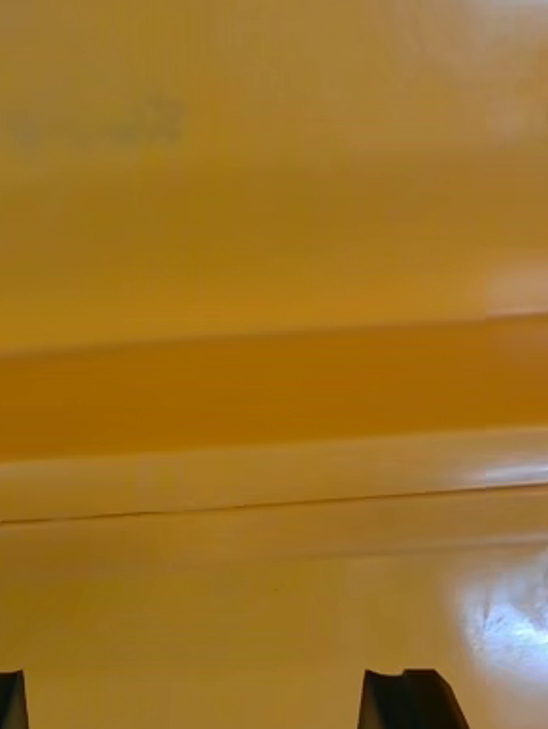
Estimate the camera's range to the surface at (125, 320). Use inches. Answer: approximately 8.6 inches
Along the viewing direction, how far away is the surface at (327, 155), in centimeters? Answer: approximately 20.8 centimeters
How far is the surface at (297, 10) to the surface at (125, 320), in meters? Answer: approximately 0.098 meters
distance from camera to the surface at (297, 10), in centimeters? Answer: approximately 19.4 centimeters
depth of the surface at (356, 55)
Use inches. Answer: approximately 7.9 inches
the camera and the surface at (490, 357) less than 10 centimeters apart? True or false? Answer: false
